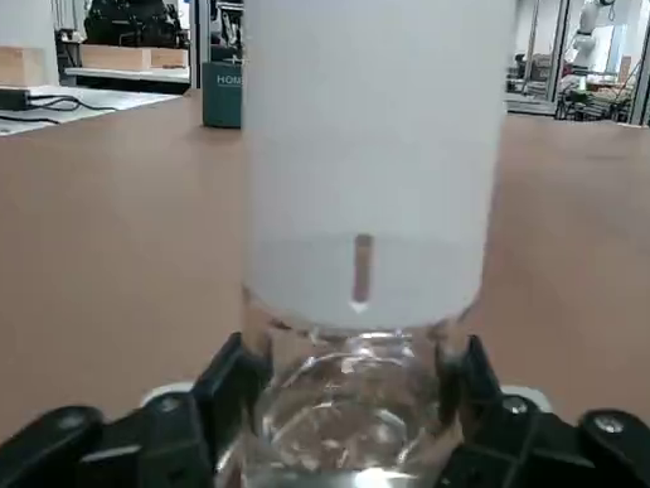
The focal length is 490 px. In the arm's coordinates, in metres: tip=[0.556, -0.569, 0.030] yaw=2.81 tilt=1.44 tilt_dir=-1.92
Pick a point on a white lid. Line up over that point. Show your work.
White lid: at (382, 97)
Spot straight below the gripper: (352, 445)
Gap right in the image: about 0.003 m
Gap up in the image: about -0.035 m (as if seen from straight overhead; perspective puts the point's pixel above the landing spot)
Image right, in the arm's axes = (cos(yaw), sin(yaw)) = (cos(2.81), sin(2.81)) = (-0.946, 0.326)
Image up, in the arm's axes = (-sin(yaw), cos(yaw)) = (-0.326, -0.946)
Move = gap right * image right + gap up * image up = 0.003 * (-0.946, 0.326) + (-0.035) * (-0.326, -0.946) = (0.009, 0.034) m
Target = tip + move = (0.556, -0.569) + (0.009, 0.034) = (0.565, -0.535) m
Distance to move = sqrt(0.009^2 + 0.034^2) = 0.035 m
Lined up already (within 0.02 m)? 0.035 >= 0.02, so no
